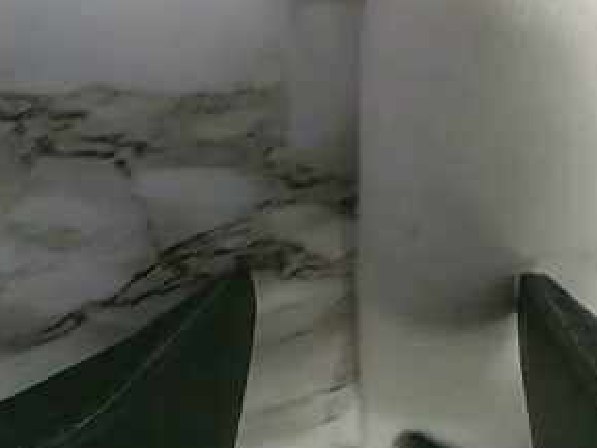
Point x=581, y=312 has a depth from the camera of 11.7 centimeters.
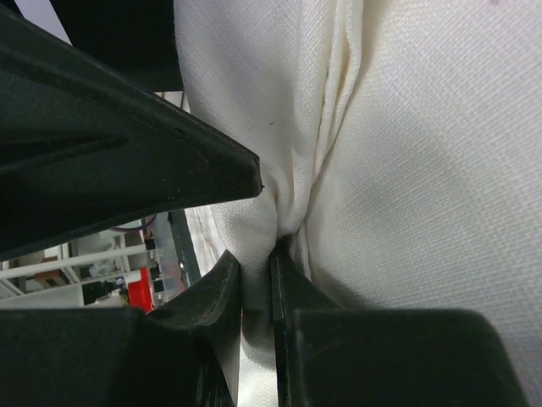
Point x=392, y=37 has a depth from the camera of 7.7 centimeters.
